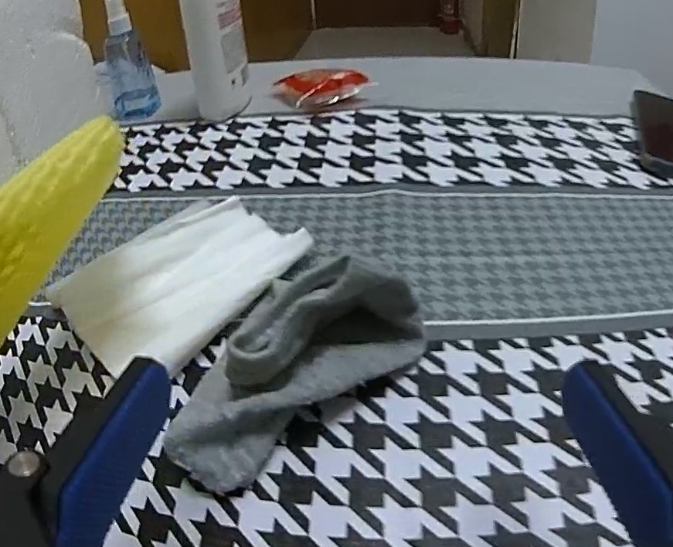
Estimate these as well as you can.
<question>i need the depth for the point at (474, 290)
Give it in m.</question>
<answer>~0.219 m</answer>
<question>At what distance from the camera does the table seen at (519, 233) appear (m)?</question>
<answer>~0.248 m</answer>
<question>Pick the farther one: the gray sock seen at (311, 341) or the point at (401, 244).</question>
<answer>The point at (401, 244)</answer>
<question>depth from camera for the point at (643, 483)
Give it in m.</question>
<answer>~0.067 m</answer>
<question>What distance separates the point at (623, 24) from the camera (m)?</question>
<answer>~1.002 m</answer>
<question>For my depth test, please say which of the point at (633, 76) and the point at (583, 434) is the farther object.</question>
<answer>The point at (633, 76)</answer>
